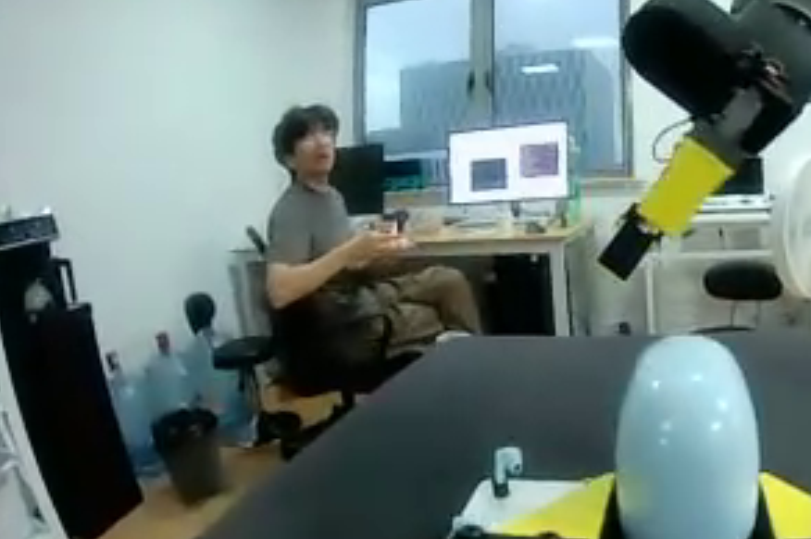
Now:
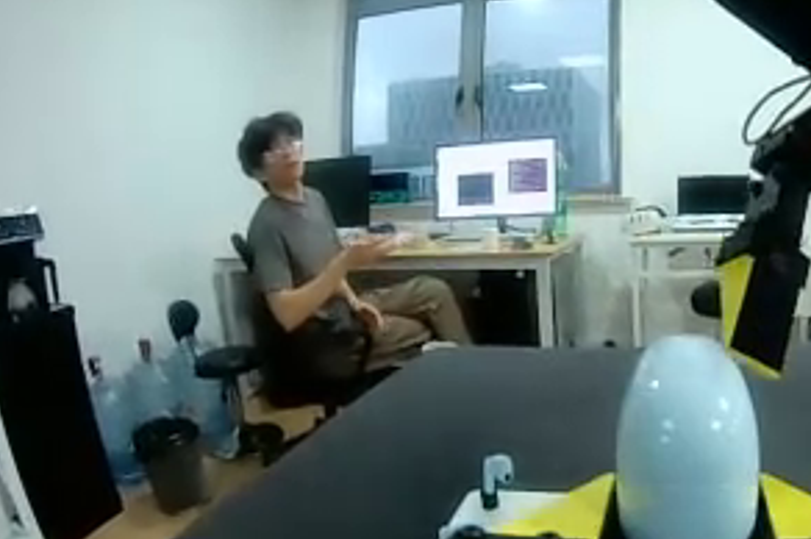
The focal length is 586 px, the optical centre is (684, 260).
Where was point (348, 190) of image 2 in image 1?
[362, 178]
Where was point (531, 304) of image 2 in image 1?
[546, 288]
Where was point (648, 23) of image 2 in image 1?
hidden
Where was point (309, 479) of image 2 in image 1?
[318, 477]
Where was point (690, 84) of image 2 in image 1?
hidden
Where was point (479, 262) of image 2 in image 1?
[493, 247]
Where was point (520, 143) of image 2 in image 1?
[532, 127]
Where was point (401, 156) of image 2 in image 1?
[414, 141]
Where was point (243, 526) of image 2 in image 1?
[267, 518]
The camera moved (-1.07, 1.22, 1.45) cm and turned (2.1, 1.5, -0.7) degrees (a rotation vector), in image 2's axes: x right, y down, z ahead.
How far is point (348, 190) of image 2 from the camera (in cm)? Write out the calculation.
Same point in image 1: (362, 178)
Lens distortion: too large to triangulate
Estimated depth ≈ 239.1 cm
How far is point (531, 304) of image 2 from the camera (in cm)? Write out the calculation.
Same point in image 1: (546, 288)
Lens distortion: small
Corrected for the turn = (546, 288) rotated by (-2.1, -1.5, 0.7) degrees = (529, 308)
Parallax in y = 308 − 304 = 4 px, too small to triangulate
Estimated depth ≈ 224.4 cm
